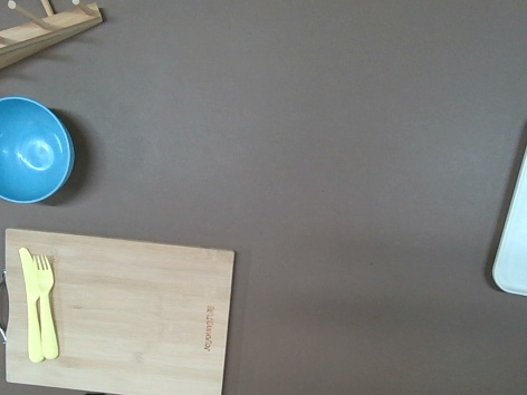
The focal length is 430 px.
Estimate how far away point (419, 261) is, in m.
0.635
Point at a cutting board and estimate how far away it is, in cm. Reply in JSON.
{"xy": [141, 308], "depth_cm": 63.5}
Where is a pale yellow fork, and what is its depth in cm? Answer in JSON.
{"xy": [49, 341], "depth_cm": 64.0}
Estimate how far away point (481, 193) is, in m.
0.619
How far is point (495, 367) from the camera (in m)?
0.661
